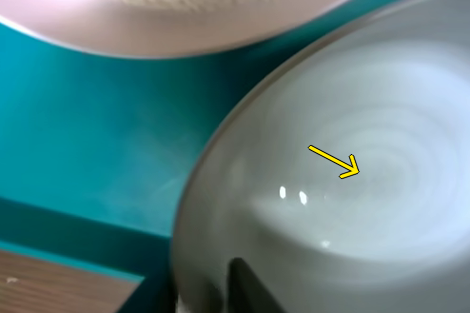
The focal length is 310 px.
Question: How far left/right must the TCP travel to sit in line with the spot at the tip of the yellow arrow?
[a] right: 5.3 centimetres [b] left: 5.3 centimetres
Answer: a

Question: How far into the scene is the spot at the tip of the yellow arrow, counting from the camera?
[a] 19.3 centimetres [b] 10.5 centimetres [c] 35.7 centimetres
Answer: b

